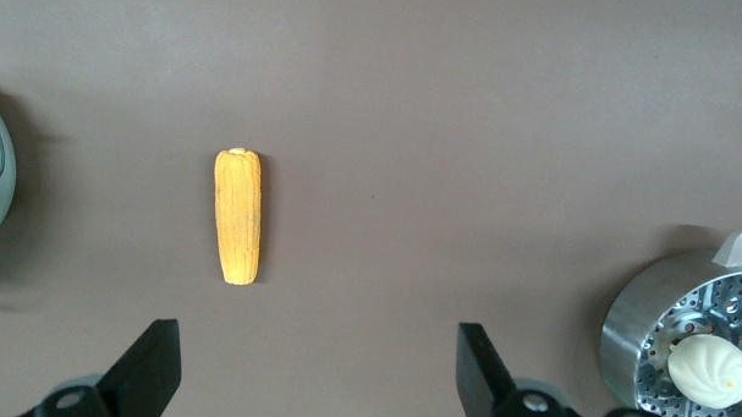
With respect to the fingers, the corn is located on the left.
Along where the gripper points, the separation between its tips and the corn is 36.0 centimeters.
